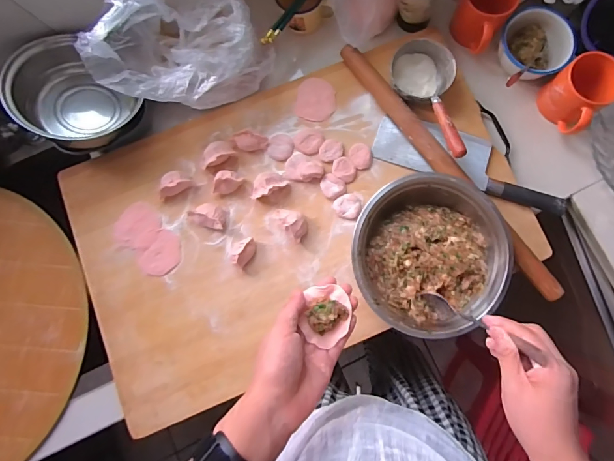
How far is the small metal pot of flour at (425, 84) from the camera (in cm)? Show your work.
Edge pixels: (439, 43), (453, 157)
Physical span ≈ 17.4 cm
Span in pixels = √((453 - 439)² + (157 - 43)²) = 115 px
Focal length ≈ 370 px
Distance from the camera = focal length × physical span / span in pixels = 370 × 17.4 / 115 = 56.0 cm
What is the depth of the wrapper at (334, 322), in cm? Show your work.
Edge pixels: (326, 283), (326, 349)
Physical span ≈ 7.3 cm
Span in pixels = 349 - 283 = 66 px
Distance from the camera = focal length × physical span / span in pixels = 370 × 7.3 / 66 = 40.9 cm
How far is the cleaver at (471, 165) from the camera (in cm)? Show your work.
Edge pixels: (374, 138), (567, 201)
Physical span ≈ 31.0 cm
Span in pixels = √((567 - 374)² + (201 - 138)²) = 203 px
Distance from the camera = focal length × physical span / span in pixels = 370 × 31.0 / 203 = 56.5 cm
